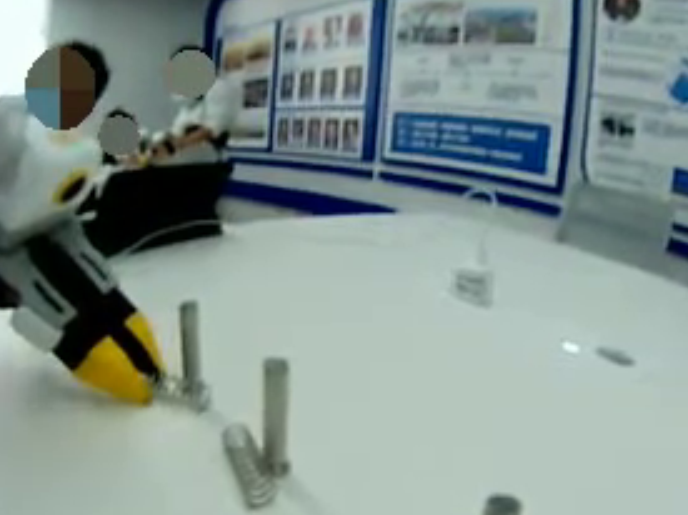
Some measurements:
Query: What distance separates point x=626, y=136 from point x=296, y=61, in centimeters?
Result: Close to 241 centimeters.
Query: Along the viewing direction, how far away is point x=296, y=61, in centimeters?
Result: Somewhere near 364 centimeters.
Query: Where along the depth axis is point x=143, y=343, counting from the camera, in centimeters?
Result: Close to 31 centimeters.
Query: Which one is farther, camera-wise: point x=626, y=136 or point x=499, y=331?
Result: I'd go with point x=626, y=136.
Query: Depth to point x=376, y=146, please. Use centimeters.
Result: Maybe 311 centimeters.
Query: From the camera, how far is point x=561, y=266, in centimeters?
Result: Its depth is about 84 centimeters.
Query: camera to point x=128, y=23 distance pls
Use centimeters.
Result: The depth is 425 centimeters.
